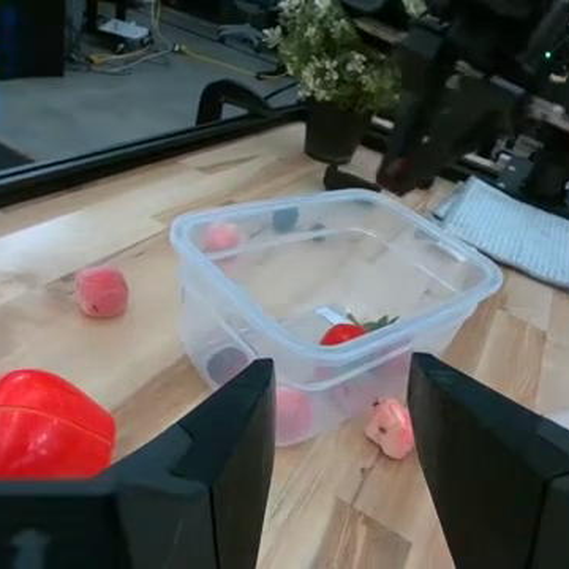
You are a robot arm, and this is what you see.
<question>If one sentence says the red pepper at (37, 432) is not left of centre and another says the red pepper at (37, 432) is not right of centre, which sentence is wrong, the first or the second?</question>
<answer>the first</answer>
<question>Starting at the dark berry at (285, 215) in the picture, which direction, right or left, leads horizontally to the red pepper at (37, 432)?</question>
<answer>left</answer>
